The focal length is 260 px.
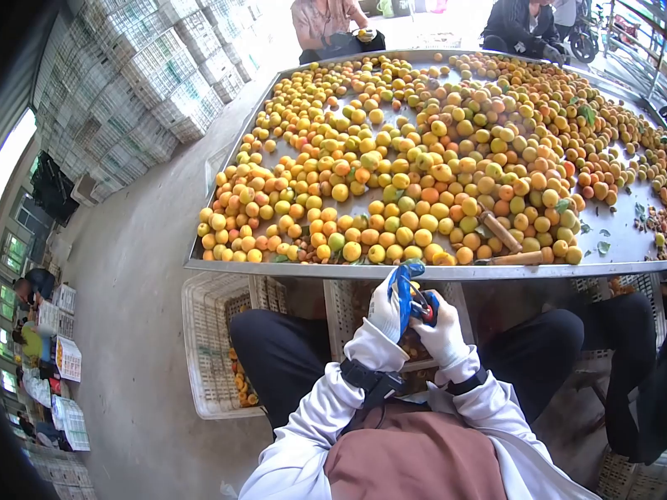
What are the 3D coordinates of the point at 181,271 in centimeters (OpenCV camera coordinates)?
(-87.4, 12.2, 127.3)

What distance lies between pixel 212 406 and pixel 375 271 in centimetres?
76.4

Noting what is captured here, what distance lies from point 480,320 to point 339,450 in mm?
675

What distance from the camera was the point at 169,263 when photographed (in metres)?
1.32

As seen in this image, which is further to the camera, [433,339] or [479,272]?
[479,272]

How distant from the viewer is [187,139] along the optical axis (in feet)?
6.17

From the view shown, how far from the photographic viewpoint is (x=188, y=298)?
87.1 cm

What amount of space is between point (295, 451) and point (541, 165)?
742 mm

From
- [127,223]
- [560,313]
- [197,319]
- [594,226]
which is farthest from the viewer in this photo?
[127,223]

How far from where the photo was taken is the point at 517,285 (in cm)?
73.2

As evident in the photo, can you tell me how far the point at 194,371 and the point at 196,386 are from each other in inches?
2.08

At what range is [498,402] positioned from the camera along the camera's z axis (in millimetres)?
283

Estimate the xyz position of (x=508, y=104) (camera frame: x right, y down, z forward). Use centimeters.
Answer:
(47.4, -41.1, 50.0)

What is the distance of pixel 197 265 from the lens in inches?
25.57

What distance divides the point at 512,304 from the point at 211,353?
1138 millimetres

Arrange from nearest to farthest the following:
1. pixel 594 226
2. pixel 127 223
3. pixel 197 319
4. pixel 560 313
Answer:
1. pixel 560 313
2. pixel 594 226
3. pixel 197 319
4. pixel 127 223

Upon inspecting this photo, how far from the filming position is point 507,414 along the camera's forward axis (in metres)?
0.27

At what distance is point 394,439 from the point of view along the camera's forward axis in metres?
0.27

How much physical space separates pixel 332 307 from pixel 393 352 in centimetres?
34.8

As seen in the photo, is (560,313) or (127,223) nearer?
(560,313)

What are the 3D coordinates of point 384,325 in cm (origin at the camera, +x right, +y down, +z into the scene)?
(7.3, 10.8, 35.1)

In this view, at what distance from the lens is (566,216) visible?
0.37 metres
